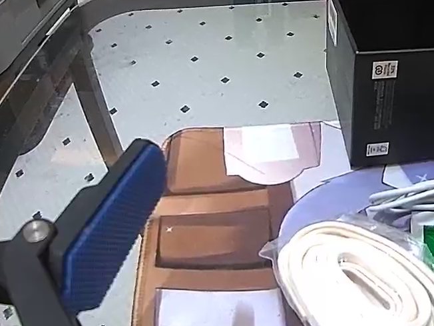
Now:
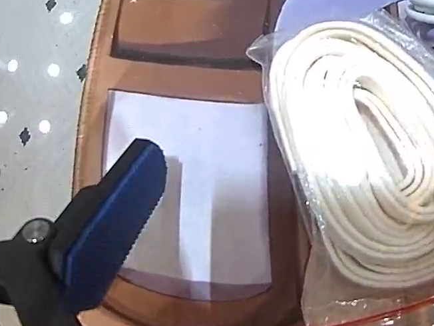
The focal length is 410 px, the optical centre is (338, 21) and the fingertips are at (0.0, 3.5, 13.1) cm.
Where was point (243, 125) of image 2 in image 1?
[263, 304]
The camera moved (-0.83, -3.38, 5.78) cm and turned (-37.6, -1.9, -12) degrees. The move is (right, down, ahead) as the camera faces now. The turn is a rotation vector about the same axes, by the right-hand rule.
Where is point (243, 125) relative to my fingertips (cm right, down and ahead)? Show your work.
Same point in image 1: (263, 304)
Lens distortion: too large to triangulate
Depth by eye ≈ 13.2 cm
Right of the camera ≈ -3.2 cm
Down from the camera ≈ 3.5 cm
From the fingertips = (right, down, depth) − fingertips = (-3.2, 3.5, 13.2) − (0.0, 3.5, 13.1) = (-3.2, 0.0, 0.1) cm
Between the fingers? maybe
